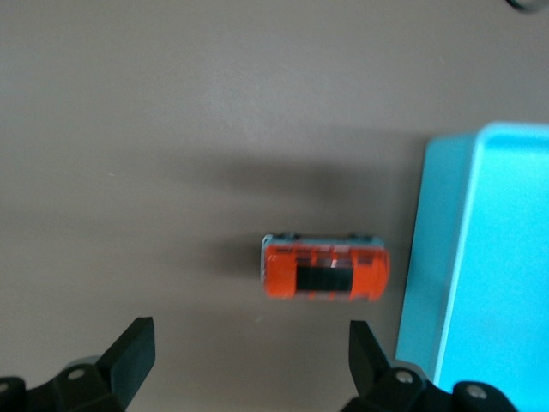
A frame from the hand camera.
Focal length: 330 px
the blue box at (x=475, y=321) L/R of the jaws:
right
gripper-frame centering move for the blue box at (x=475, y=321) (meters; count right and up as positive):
(0.230, -0.087)
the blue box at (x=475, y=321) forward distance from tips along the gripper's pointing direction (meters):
0.185
